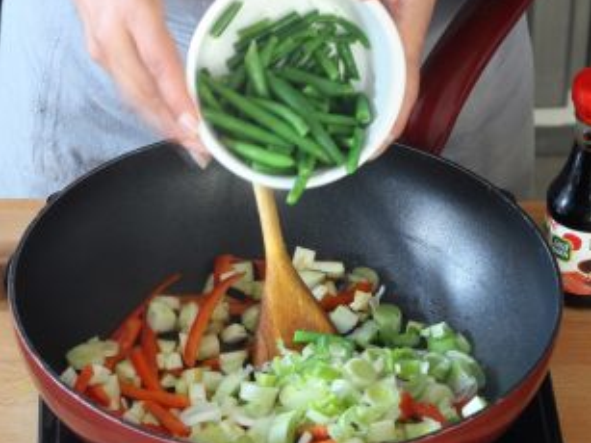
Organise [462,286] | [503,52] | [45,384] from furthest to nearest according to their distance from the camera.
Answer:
[503,52], [462,286], [45,384]

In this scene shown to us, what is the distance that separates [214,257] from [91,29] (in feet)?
0.93

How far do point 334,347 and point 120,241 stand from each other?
23cm

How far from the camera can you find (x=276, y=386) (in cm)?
137

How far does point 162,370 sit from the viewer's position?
1.42 metres

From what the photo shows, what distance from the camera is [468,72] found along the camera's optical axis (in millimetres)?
1488

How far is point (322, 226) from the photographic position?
1568mm

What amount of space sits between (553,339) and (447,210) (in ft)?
0.80

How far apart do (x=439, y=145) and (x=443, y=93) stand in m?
0.05

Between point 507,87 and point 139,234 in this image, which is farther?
point 507,87

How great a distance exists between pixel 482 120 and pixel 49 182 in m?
0.47

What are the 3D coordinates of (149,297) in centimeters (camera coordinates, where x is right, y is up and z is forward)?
(-13, -7, 152)

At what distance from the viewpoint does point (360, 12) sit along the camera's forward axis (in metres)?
1.31

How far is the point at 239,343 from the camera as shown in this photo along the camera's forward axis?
1476mm

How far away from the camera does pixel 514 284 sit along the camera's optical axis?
4.70 feet

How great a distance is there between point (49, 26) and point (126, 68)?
491mm

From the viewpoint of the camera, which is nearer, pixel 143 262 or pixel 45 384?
pixel 45 384

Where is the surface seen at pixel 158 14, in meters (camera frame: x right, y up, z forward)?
(-0.10, 0.16, 1.32)

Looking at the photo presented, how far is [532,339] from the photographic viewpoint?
54.5 inches

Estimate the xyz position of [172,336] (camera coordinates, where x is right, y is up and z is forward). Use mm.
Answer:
(-106, -98, 1470)

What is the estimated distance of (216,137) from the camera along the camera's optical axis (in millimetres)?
1284

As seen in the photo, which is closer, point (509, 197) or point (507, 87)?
point (509, 197)

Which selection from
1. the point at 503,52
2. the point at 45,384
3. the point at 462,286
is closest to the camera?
the point at 45,384
